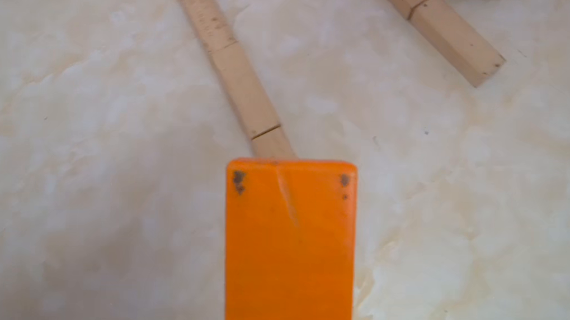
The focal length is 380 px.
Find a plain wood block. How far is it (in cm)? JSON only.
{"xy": [438, 22], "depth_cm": 29.6}
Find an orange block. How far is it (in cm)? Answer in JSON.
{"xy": [292, 201], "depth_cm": 8.0}
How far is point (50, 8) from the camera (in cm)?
32.8
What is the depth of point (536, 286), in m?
0.247
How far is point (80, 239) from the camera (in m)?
0.264
